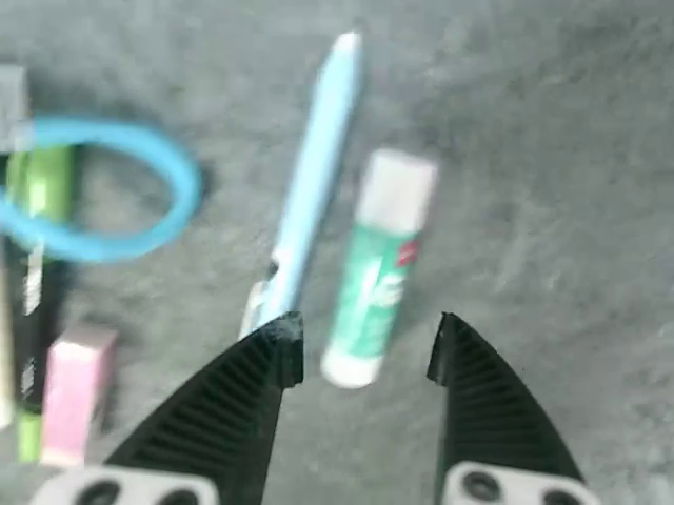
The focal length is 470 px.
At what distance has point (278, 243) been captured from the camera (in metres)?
0.16

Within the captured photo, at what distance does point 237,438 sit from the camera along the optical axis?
0.286ft

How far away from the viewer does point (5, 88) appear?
14.4 cm

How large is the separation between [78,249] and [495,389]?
0.421 feet

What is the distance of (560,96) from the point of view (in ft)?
0.48

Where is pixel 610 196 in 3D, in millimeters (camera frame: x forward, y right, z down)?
(156, 86, -19)

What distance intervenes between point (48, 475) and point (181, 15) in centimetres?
19.8

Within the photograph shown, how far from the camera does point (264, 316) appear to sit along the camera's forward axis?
6.71 inches

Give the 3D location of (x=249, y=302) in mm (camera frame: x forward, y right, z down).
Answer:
(174, -36, 18)

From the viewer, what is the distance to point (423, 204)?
0.521ft

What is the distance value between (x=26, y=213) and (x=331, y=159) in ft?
0.31

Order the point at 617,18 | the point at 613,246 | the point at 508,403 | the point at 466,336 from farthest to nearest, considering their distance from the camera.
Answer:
the point at 613,246
the point at 617,18
the point at 466,336
the point at 508,403

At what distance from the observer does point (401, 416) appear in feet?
0.62

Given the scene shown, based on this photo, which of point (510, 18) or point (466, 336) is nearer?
point (466, 336)

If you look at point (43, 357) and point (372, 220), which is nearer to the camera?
point (372, 220)

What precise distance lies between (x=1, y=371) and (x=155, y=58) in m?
0.13

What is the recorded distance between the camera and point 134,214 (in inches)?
6.40

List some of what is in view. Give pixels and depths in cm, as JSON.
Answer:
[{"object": "light blue pen", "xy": [311, 175], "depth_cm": 15.1}, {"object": "green-and-white glue stick", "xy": [378, 269], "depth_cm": 15.1}]
